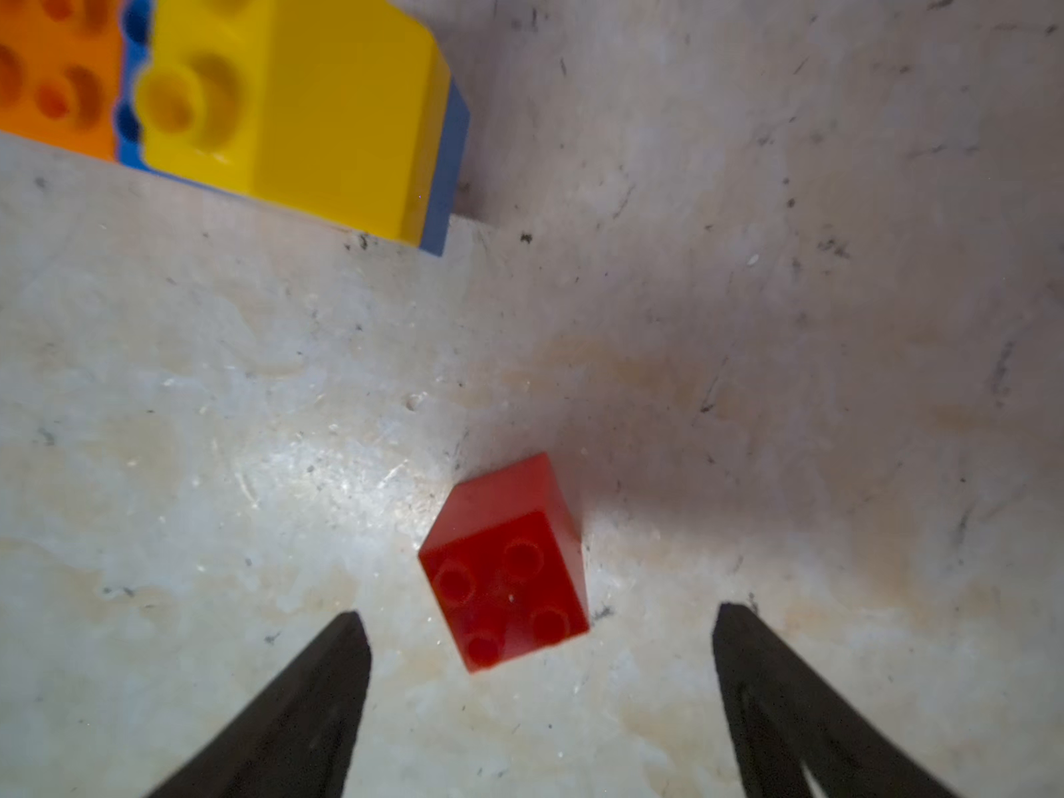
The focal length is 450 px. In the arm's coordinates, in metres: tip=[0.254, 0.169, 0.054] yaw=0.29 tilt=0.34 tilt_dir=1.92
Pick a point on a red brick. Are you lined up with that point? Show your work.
Red brick: at (505, 562)
Going straight down, the gripper lands at: (540, 627)
Error right in the picture ≈ -0.008 m
Error up in the picture ≈ 0.014 m
Picture right, in the arm's axes = (cos(yaw), sin(yaw)) = (cos(0.29), sin(0.29)) = (0.958, 0.286)
Picture up, in the arm's axes = (-sin(yaw), cos(yaw)) = (-0.286, 0.958)
Move = error right * picture right + error up * picture up = -0.008 * (0.958, 0.286) + 0.014 * (-0.286, 0.958) = (-0.012, 0.011) m
Goal = tip + move = (0.254, 0.169) + (-0.012, 0.011) = (0.242, 0.180) m
Length of the move = sqrt((-0.012)^2 + 0.011^2) = 0.016 m
Lined up (within 0.02 m)? 0.016 < 0.02, so yes
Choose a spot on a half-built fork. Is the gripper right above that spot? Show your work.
Half-built fork: at (281, 105)
Going straight down, the gripper lands at: (540, 627)
Error right in the picture ≈ -0.037 m
Error up in the picture ≈ 0.092 m
Picture right, in the arm's axes = (cos(yaw), sin(yaw)) = (cos(0.29), sin(0.29)) = (0.958, 0.286)
Picture up, in the arm's axes = (-sin(yaw), cos(yaw)) = (-0.286, 0.958)
Move = error right * picture right + error up * picture up = -0.037 * (0.958, 0.286) + 0.092 * (-0.286, 0.958) = (-0.062, 0.078) m
Goal = tip + move = (0.254, 0.169) + (-0.062, 0.078) = (0.192, 0.247) m
Length of the move = sqrt((-0.062)^2 + 0.078^2) = 0.100 m
Lined up (within 0.02 m)? 0.100 >= 0.02, so no
